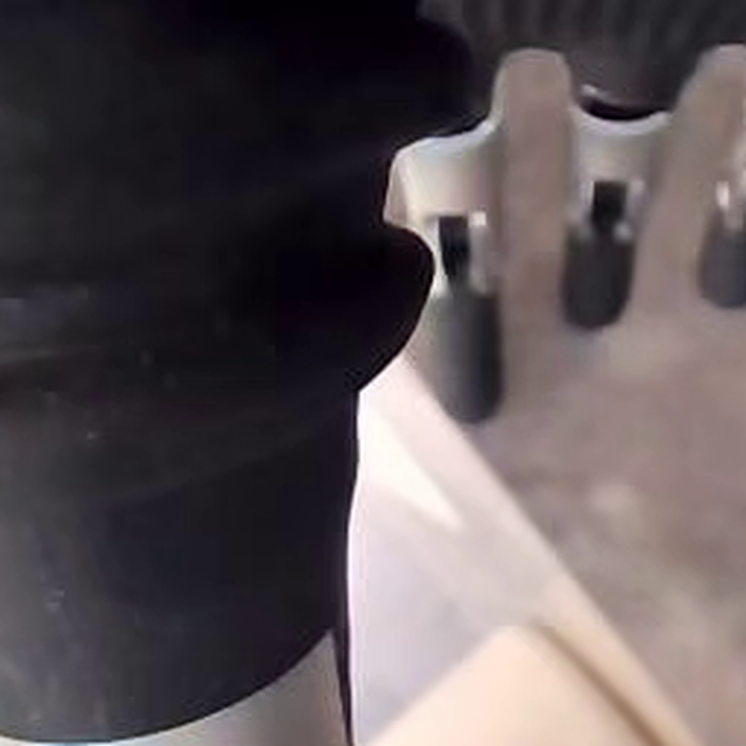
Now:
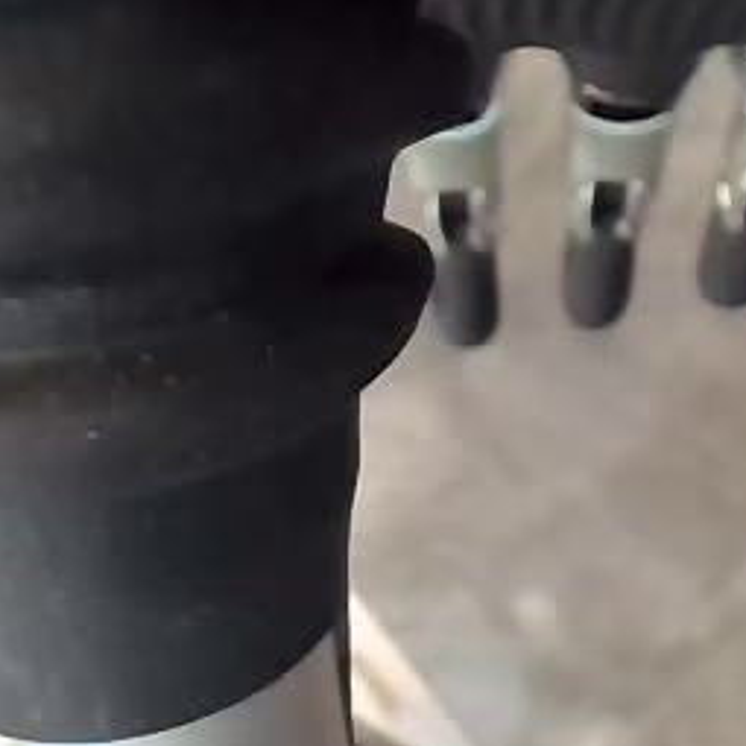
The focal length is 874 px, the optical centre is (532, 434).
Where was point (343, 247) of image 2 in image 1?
on the gripper
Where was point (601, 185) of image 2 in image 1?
on the gripper
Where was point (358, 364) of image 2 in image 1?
on the gripper
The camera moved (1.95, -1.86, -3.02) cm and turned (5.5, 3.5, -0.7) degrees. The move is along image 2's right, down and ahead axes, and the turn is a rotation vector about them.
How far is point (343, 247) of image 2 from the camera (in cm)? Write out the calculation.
Match in image 1: it moves with the camera, so can't triangulate
Depth ~ 6.1 cm
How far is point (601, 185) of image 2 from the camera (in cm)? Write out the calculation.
Match in image 1: it moves with the camera, so can't triangulate
Depth ~ 17.7 cm
